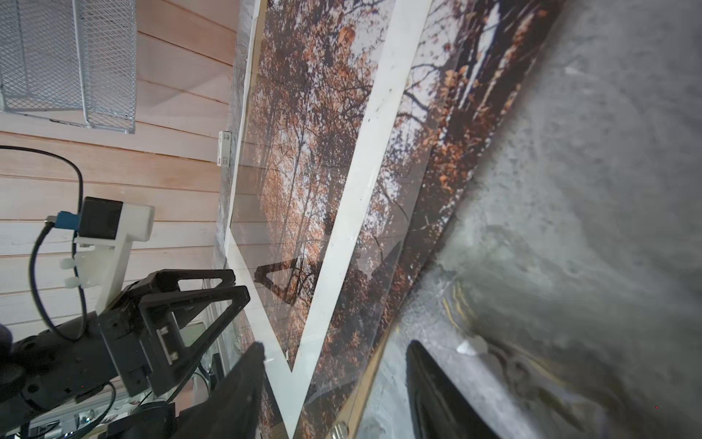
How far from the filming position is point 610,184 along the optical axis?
6.7cm

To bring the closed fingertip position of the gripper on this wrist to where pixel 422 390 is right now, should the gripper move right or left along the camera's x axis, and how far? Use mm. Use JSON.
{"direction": "right", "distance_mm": 29}

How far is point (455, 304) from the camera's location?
3.97 inches

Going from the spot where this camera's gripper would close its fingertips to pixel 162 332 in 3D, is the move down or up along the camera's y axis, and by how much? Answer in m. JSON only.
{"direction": "down", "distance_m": 0.031}

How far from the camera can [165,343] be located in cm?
18.3

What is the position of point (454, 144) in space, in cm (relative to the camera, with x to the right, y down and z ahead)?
(4.7, -2.6, 9.6)

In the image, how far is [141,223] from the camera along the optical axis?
0.703ft

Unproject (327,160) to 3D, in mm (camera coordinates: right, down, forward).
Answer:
(-5, -36, 172)

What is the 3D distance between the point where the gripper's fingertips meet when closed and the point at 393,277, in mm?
46

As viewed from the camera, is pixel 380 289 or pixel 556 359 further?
pixel 380 289

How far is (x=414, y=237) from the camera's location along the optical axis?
0.111 meters

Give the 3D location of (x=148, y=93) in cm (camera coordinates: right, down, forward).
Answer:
(-32.6, -20.2, 43.3)

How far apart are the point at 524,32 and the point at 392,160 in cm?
6.2

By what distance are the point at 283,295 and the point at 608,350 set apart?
0.670ft

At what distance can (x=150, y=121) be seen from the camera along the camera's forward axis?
1.476 ft

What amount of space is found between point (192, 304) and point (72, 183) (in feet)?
1.424

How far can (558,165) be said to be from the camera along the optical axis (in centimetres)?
7.5

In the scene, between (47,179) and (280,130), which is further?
(47,179)

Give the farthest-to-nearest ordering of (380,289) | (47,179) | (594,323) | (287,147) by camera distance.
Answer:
(47,179) → (287,147) → (380,289) → (594,323)

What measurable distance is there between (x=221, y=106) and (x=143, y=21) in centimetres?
15.5

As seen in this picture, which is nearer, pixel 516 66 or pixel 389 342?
pixel 516 66

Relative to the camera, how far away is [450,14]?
0.097 m

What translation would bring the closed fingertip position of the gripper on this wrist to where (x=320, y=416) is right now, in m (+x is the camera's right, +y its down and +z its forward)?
(-0.008, 0.084, 0.080)

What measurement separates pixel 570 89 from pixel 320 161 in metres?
0.132

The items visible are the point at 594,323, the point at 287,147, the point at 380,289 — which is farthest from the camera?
the point at 287,147

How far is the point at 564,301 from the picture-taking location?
74 mm

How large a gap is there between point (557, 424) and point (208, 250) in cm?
65.8
